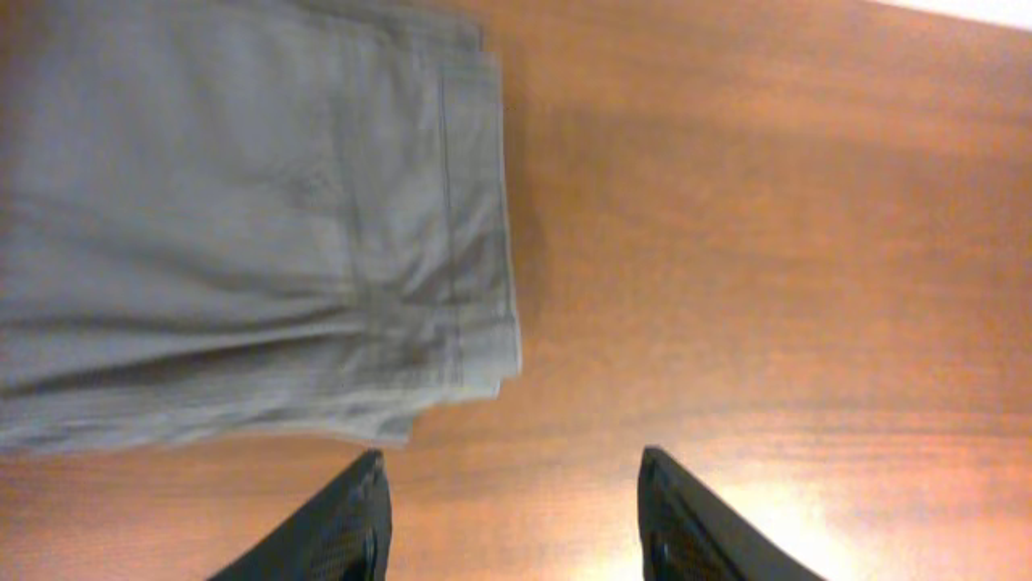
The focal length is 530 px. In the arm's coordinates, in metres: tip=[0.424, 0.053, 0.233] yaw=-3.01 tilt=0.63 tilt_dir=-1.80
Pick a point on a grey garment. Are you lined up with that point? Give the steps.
Grey garment: pixel (255, 249)
Spot straight below the gripper: (422, 394)
Gap right in the picture ≈ -0.094 m
Gap up in the picture ≈ 0.079 m
Picture right, in the arm's axes = (cos(yaw), sin(yaw)) = (cos(-3.01), sin(-3.01)) = (-0.991, -0.131)
Picture up, in the arm's axes = (-sin(yaw), cos(yaw)) = (0.131, -0.991)
Move = gap right × picture right + gap up × picture up = -0.094 × (-0.991, -0.131) + 0.079 × (0.131, -0.991) = (0.104, -0.066) m
New position = tip + move = (0.424, 0.053) + (0.104, -0.066) = (0.528, -0.013) m
Distance to move = √(0.104² + (-0.066)²) = 0.123 m
Lined up (within 0.02 m)? 0.123 ≥ 0.02, so no
